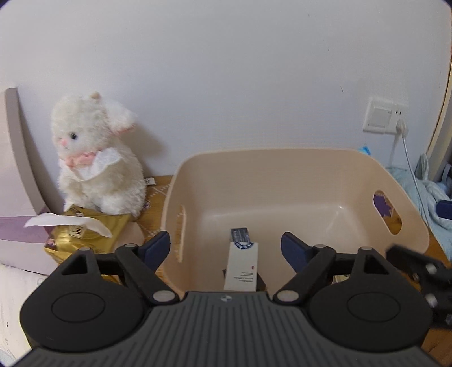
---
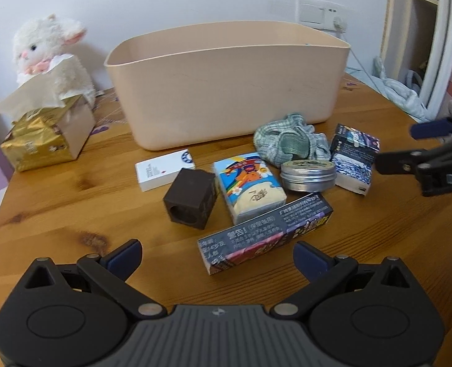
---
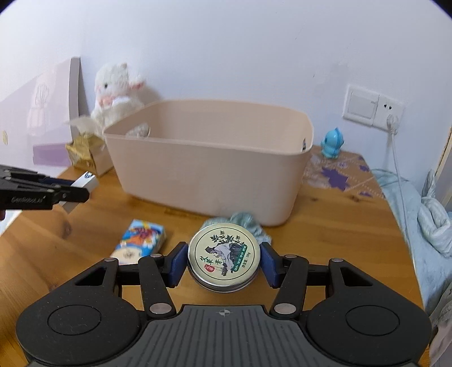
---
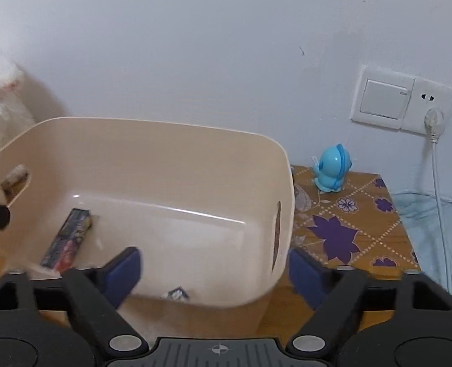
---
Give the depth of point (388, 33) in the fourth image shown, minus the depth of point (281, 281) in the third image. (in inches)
10.2 inches.

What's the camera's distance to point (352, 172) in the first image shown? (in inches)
12.1 inches.

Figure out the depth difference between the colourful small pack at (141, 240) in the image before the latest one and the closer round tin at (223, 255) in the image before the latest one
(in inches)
4.3 inches.

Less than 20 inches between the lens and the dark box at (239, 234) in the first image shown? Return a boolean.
True

